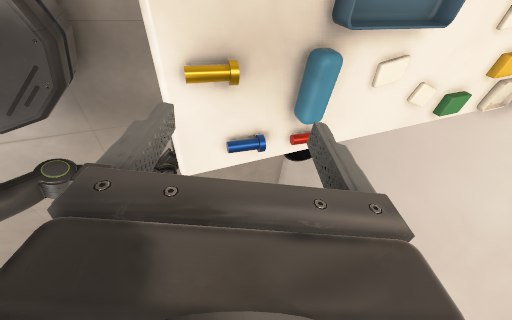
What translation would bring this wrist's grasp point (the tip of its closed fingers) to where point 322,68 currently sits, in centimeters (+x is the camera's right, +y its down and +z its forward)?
(7.9, -7.1, 6.8)

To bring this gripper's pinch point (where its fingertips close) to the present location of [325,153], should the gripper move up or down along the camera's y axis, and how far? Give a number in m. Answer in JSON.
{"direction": "down", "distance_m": 0.022}

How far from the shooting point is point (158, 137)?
0.416 feet

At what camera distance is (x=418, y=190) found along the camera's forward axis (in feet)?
2.549

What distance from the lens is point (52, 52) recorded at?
60.3 centimetres

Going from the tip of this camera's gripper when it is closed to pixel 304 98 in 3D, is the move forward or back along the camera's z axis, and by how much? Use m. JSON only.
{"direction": "forward", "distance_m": 0.098}

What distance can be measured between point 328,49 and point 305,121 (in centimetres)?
8.3

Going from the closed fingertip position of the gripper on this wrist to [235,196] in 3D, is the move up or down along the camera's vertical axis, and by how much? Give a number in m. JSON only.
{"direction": "down", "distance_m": 0.038}

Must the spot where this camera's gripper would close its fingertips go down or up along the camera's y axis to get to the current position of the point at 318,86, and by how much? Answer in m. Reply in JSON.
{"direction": "up", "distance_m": 0.056}

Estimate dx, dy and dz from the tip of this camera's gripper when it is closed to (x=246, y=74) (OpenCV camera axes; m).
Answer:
(-0.002, -0.067, 0.075)

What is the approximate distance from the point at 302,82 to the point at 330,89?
1.32 inches

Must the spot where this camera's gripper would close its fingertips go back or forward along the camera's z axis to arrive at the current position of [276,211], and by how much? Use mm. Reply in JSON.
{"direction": "back", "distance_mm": 92}

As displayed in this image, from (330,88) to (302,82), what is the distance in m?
0.033

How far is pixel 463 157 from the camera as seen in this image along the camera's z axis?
2.077ft

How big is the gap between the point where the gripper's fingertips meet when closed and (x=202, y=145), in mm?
132

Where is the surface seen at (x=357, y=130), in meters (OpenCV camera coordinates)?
(0.182, -0.053, 0.387)

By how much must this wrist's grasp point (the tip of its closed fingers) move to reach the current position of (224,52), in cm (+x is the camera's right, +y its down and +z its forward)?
(-2.3, -7.9, 5.1)

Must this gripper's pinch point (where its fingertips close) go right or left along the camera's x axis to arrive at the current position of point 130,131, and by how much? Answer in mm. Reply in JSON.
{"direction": "left", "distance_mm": 58}

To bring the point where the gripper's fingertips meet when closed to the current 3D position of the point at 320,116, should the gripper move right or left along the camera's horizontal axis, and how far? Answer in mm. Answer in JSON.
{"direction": "right", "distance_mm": 90}

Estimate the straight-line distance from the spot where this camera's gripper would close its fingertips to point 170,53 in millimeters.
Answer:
104
